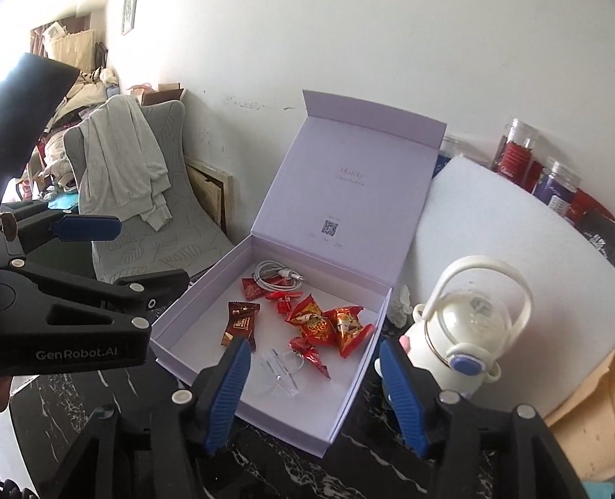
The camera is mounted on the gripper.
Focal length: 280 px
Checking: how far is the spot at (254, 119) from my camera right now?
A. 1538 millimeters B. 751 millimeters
B
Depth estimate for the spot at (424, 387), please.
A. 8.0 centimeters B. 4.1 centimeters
A
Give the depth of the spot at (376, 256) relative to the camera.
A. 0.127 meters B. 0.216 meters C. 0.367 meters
C
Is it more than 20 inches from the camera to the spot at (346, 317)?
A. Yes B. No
B
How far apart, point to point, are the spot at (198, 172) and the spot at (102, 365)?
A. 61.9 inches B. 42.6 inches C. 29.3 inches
B
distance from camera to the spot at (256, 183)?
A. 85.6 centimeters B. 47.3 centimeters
A
